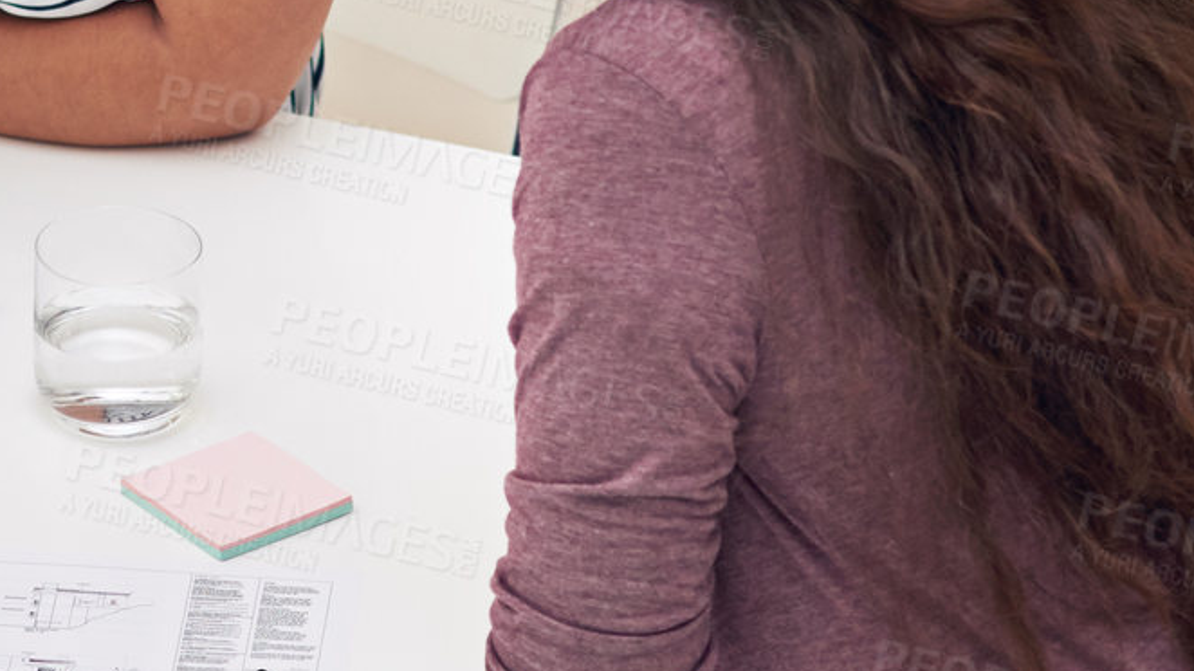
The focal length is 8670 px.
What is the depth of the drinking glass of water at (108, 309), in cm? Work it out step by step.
Edge pixels: (117, 208), (117, 439)
Actual span ≈ 11.1 cm
Span in the image = 439 - 208 = 231 px
Depth = focal length · actual span / span in the image = 8670 · 11.1 / 231 = 416.6 cm
